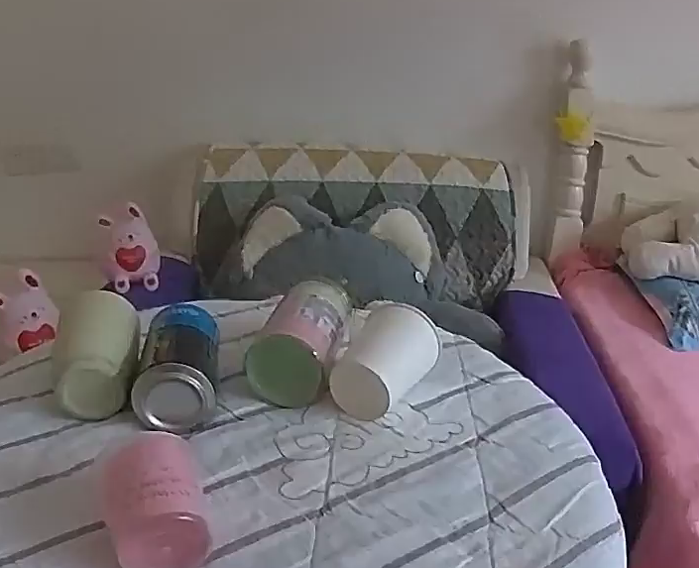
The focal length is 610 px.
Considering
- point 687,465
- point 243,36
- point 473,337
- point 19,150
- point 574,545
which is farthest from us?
point 19,150

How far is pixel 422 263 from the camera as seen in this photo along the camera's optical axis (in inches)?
46.41

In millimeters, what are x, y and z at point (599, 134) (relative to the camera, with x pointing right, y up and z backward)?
(570, 366, -1301)

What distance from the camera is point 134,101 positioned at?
1434 mm

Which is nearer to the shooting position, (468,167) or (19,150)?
(468,167)

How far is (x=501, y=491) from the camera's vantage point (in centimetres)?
39.7

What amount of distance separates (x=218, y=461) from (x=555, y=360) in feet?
2.143

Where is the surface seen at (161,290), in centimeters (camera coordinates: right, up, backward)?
(-35.3, -0.6, -112.2)

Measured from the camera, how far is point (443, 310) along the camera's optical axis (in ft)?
3.637

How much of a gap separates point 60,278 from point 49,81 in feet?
1.772

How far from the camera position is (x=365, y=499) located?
385 mm

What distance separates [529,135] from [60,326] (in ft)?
3.837

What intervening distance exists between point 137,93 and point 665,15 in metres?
1.286

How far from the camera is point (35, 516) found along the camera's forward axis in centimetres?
34.1

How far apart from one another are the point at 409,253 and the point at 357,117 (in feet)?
1.348

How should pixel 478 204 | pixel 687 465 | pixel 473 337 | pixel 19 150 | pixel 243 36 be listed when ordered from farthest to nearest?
1. pixel 19 150
2. pixel 243 36
3. pixel 478 204
4. pixel 473 337
5. pixel 687 465

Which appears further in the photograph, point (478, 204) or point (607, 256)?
point (607, 256)

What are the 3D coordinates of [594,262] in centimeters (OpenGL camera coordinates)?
(57.2, 7.3, -136.1)

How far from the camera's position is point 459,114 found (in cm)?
137.1

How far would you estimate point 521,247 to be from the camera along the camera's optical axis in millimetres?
1260

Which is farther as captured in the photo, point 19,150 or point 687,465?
point 19,150

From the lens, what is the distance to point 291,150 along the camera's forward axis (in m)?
1.362

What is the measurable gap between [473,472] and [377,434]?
82 millimetres
